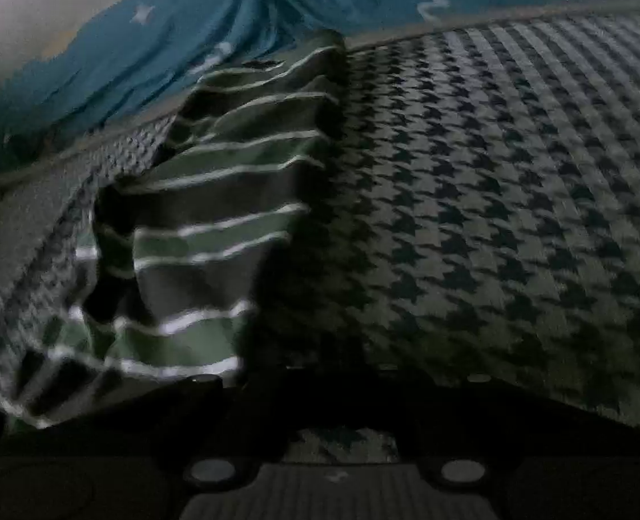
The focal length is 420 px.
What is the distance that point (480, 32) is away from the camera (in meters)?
0.360

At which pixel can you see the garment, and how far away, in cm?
(219, 215), 26.0 cm

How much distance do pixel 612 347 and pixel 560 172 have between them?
11.2 cm

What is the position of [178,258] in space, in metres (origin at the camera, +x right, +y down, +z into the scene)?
(-0.085, -0.001, 0.248)

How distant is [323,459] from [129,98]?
541 mm

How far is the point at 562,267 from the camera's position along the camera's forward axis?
162 millimetres

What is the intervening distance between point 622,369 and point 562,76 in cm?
24.2

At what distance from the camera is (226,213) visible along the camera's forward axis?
0.258 m

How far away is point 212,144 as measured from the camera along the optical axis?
0.309m

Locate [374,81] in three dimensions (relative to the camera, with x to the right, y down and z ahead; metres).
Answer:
(0.046, -0.153, 0.342)

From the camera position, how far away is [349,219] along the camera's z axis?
0.232 meters

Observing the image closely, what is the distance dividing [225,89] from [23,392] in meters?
0.313

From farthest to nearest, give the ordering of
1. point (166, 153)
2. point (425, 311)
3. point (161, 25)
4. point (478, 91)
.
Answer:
point (161, 25)
point (166, 153)
point (478, 91)
point (425, 311)

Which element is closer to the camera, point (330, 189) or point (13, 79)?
point (330, 189)

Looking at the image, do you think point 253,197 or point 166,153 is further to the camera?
point 166,153

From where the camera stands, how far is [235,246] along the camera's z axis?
0.234 meters

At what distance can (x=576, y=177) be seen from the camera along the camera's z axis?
7.71 inches

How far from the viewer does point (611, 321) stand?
136 mm
